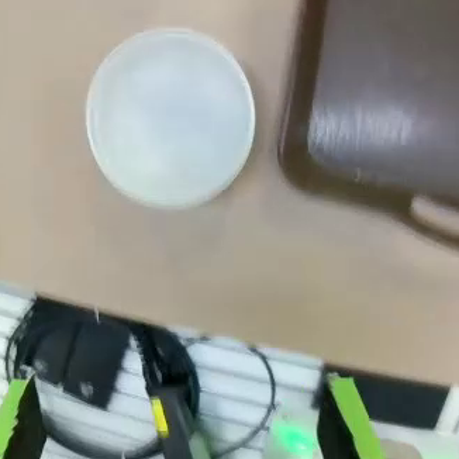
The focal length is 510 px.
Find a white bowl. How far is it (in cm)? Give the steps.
Location: (171, 100)
Edge pixels: (170, 30), (170, 207)
Span in the image = 207 - 30 = 177 px
Actual span ≈ 12.0 cm
Depth = focal length * actual span / span in the image = 510 * 12.0 / 177 = 34.6 cm
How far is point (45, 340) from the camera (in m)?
0.586
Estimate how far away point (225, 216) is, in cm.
38.1
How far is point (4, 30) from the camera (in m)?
0.389
